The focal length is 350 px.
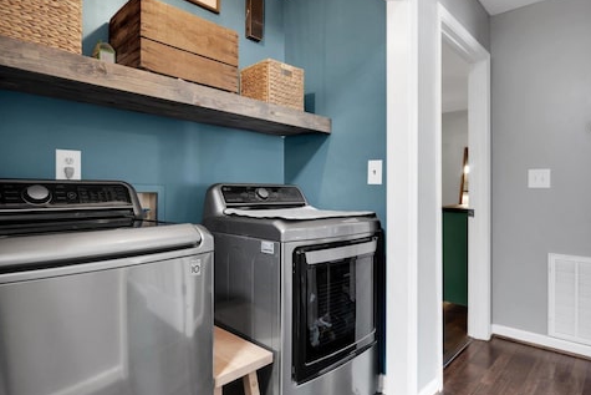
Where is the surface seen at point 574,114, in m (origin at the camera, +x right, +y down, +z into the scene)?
(1.94, -0.58, 2.33)

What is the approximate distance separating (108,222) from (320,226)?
0.81m

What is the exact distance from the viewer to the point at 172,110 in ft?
5.54

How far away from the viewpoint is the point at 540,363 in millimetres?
2239

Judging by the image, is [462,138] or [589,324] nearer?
[589,324]

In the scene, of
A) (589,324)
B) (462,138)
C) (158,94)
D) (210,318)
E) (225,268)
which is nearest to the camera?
(210,318)

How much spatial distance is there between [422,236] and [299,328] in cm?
81

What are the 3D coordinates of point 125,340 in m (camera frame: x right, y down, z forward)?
(-0.45, 0.38, 0.98)

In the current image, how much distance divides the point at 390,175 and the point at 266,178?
2.93 ft

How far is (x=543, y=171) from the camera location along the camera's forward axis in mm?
2462

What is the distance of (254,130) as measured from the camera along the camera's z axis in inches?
86.7

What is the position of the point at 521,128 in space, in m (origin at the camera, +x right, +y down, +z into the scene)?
(1.71, -0.52, 2.55)

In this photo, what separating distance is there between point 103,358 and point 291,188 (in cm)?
144

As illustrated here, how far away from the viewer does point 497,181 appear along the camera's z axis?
105 inches

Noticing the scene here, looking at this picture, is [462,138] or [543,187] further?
[462,138]

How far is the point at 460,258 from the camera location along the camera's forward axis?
3270mm

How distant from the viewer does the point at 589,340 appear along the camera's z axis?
2.28 meters

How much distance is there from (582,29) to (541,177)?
1.04 m

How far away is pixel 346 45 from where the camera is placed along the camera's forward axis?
211 centimetres

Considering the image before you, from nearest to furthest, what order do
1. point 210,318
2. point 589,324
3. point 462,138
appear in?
point 210,318 → point 589,324 → point 462,138

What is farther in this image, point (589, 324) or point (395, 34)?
point (589, 324)

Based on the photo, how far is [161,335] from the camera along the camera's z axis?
3.44ft

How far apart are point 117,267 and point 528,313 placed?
9.10 ft
